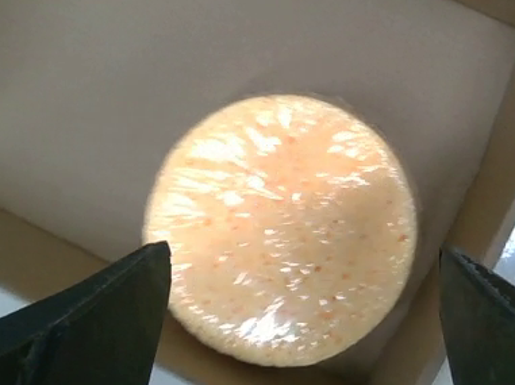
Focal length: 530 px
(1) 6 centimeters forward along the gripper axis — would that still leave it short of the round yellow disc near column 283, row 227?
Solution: no
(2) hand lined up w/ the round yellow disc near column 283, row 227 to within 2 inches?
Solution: yes
